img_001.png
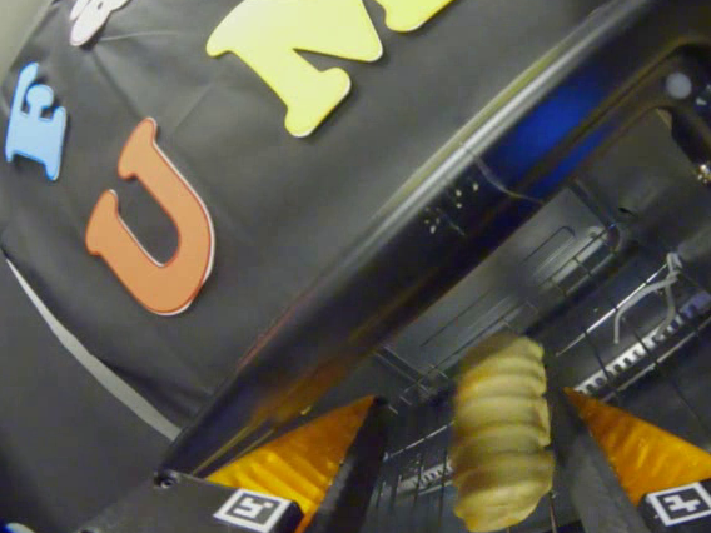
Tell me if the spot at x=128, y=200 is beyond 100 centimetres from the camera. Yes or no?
No
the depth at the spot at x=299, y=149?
52.4 centimetres
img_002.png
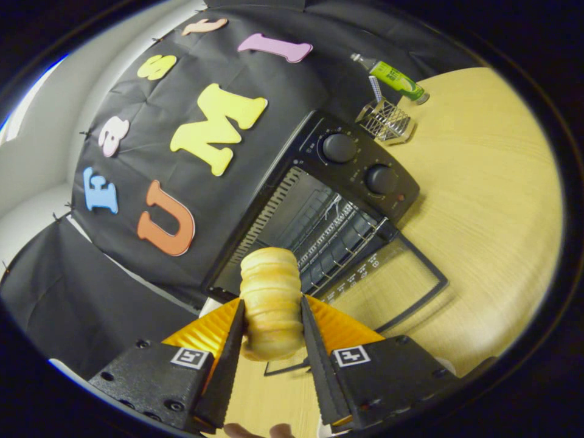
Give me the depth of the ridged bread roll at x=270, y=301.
12.1 centimetres
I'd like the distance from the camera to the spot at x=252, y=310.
11.7 centimetres
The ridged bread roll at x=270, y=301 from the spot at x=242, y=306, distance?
2.1 centimetres
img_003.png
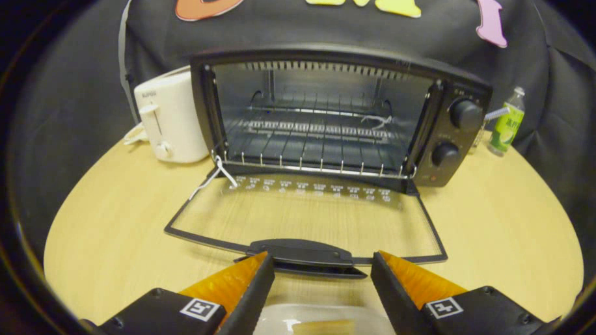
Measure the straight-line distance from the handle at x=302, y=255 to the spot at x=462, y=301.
11.5 centimetres
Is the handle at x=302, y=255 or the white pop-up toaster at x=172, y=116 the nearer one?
The handle
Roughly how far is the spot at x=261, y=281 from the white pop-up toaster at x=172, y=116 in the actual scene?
24.9 centimetres
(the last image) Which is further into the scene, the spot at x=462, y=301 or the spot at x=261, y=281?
The spot at x=261, y=281
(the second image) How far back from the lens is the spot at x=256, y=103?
57.0 centimetres
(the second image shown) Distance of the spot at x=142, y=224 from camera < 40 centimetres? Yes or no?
No
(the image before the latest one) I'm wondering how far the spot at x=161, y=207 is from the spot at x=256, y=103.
61.2 centimetres
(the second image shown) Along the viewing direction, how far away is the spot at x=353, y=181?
19.6 centimetres
